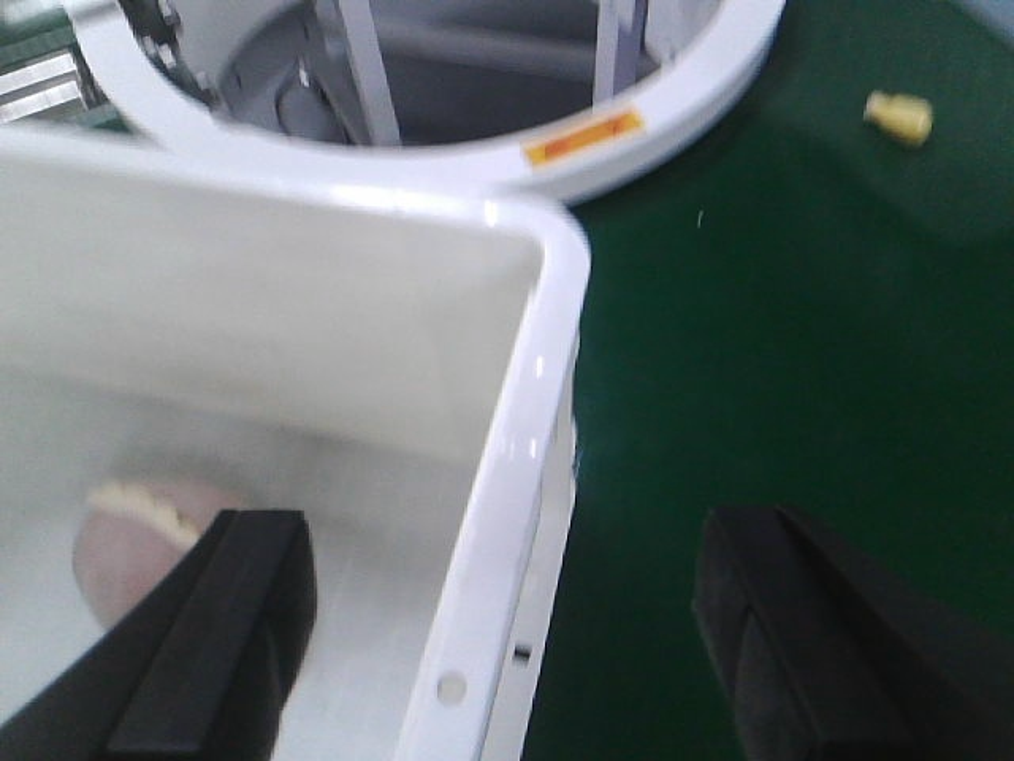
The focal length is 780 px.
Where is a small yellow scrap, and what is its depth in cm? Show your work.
Position in the image: (899, 116)
Edge pixels: (866, 106), (932, 128)
Size in the image = √((932 - 866)² + (128 - 106)²) = 70 px
Actual size ≈ 5.0 cm
Distance = focal length × actual size / size in the image = 780 × 5.0 / 70 = 55.7 cm
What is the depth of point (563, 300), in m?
0.233
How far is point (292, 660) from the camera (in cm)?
10.3
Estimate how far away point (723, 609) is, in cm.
10.2
